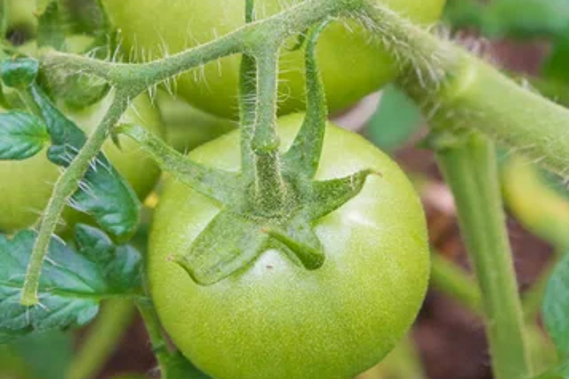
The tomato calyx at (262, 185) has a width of 4.8 centimeters.
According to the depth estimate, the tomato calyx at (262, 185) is 30.5 centimeters from the camera.
